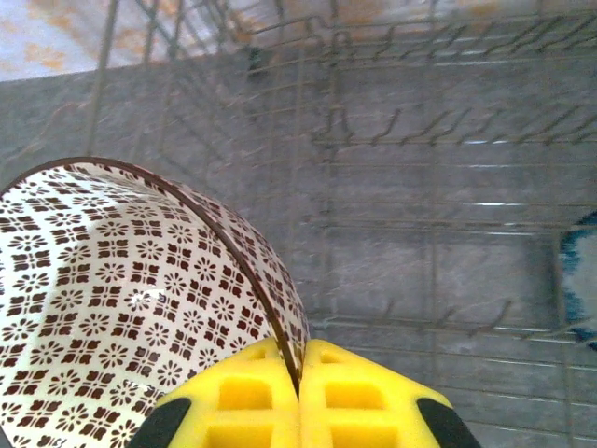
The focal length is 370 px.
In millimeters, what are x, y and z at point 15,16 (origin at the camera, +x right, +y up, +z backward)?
(-343, 245, -435)

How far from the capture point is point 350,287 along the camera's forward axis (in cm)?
39.2

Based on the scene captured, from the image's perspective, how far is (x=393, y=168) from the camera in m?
0.414

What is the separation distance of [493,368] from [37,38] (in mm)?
661

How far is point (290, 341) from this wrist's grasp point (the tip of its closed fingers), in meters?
0.022

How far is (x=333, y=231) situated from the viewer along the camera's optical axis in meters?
0.409

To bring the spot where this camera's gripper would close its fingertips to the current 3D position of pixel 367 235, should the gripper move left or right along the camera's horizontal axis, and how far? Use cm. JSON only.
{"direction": "right", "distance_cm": 7.1}

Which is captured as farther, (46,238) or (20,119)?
(20,119)

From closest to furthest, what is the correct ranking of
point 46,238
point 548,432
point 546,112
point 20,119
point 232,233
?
point 232,233 → point 46,238 → point 548,432 → point 546,112 → point 20,119

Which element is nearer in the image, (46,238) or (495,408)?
(46,238)

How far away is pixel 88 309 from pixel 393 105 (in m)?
0.389

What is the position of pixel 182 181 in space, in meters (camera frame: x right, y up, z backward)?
(-0.151, 0.049, -0.458)

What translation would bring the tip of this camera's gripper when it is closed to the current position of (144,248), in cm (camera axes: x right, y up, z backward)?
(-5.9, 2.5, -4.1)

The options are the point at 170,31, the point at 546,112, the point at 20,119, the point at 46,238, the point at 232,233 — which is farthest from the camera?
the point at 20,119

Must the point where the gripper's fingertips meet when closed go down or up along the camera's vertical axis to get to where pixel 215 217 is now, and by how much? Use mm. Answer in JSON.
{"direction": "up", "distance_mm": 36}

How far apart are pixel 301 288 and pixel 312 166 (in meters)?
0.142

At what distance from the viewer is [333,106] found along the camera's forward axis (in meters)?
0.445

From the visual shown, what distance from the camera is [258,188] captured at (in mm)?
437

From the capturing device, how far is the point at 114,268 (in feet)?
0.448

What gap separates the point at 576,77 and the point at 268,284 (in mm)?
482

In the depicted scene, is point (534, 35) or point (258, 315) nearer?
point (258, 315)

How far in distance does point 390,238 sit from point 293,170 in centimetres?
13.8

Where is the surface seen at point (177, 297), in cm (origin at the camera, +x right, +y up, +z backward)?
(-4.8, -3.0, -14.1)

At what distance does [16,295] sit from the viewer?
122 millimetres

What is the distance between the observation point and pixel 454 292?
1.221ft

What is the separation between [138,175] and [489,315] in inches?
14.78

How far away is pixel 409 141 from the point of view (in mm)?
418
